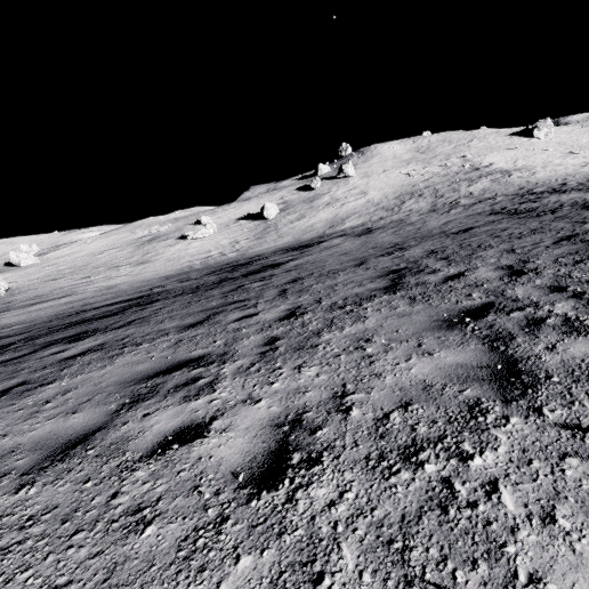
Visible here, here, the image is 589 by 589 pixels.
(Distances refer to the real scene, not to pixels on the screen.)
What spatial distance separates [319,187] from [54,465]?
182 feet

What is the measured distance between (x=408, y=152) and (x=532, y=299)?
7353 centimetres

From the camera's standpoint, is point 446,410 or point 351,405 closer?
point 446,410

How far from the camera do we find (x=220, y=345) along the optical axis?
226 inches

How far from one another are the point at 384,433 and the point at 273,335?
309 centimetres

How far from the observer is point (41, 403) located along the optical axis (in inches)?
186

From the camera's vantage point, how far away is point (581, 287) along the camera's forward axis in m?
5.12

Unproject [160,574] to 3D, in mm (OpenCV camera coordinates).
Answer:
(-740, 1539, 2016)

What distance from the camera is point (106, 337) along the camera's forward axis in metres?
8.15

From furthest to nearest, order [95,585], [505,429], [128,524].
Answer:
[505,429] → [128,524] → [95,585]

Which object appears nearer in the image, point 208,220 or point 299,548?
point 299,548

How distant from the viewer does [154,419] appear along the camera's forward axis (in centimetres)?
370

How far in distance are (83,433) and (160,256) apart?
3939 centimetres

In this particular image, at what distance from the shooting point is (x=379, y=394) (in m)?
3.43

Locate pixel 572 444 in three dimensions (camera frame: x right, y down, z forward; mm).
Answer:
(1780, 961, 2402)

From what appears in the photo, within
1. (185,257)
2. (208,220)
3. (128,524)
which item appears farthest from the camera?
(208,220)

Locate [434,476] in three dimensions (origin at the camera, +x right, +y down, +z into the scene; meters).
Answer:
(0.88, 1.15, 2.36)

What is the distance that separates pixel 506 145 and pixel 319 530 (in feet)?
236

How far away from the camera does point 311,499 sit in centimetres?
236

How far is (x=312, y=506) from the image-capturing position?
230 cm

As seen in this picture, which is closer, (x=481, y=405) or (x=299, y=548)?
(x=299, y=548)

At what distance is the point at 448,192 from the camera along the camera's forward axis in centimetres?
3642

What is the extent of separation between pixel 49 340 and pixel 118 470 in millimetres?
7921
